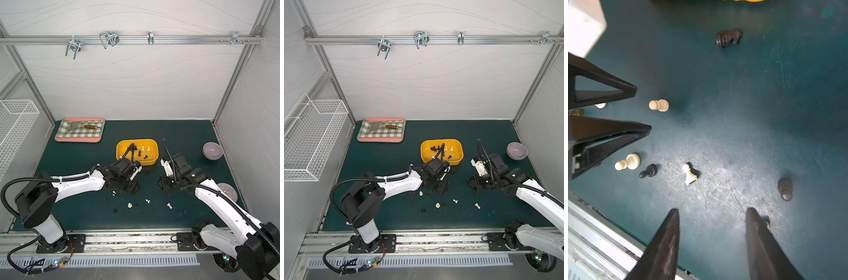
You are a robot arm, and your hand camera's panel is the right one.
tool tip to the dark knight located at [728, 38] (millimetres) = 188
